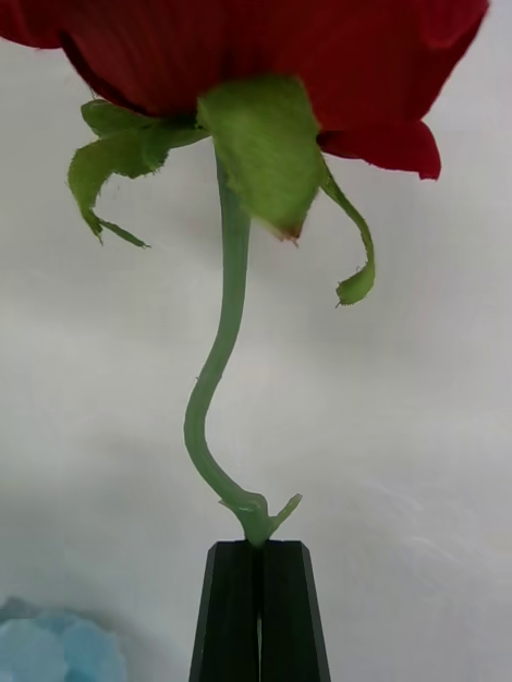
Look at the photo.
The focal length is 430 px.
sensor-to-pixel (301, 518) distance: 0.164 m.
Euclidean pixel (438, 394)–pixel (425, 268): 0.046 m.
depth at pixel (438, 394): 0.155 m.
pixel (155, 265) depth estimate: 0.148 m.
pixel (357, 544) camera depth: 0.165 m.
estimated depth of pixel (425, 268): 0.147 m.
